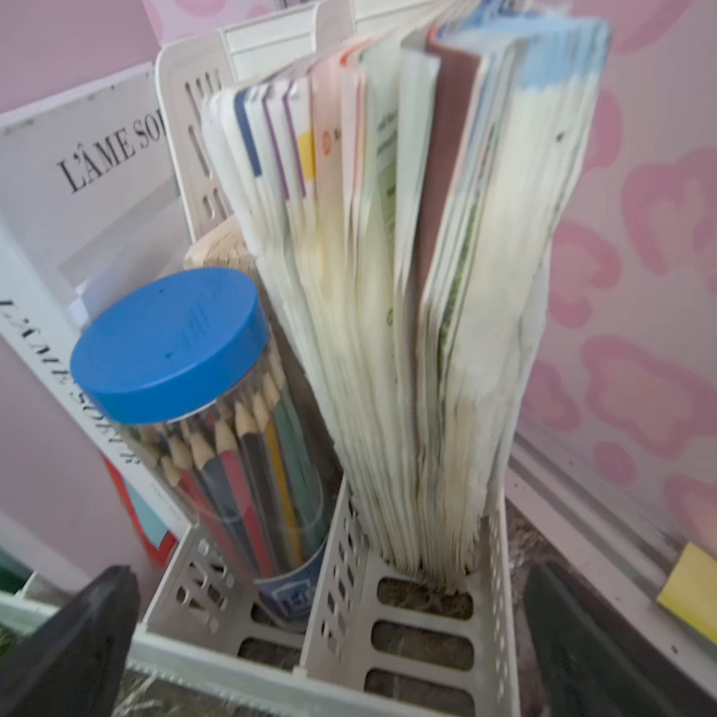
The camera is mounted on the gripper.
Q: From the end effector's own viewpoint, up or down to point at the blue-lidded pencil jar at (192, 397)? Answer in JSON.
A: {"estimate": "up"}
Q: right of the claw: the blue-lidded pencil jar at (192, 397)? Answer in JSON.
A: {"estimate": false}
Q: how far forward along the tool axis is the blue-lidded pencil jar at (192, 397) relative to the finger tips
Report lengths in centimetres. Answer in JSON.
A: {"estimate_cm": 4.4}
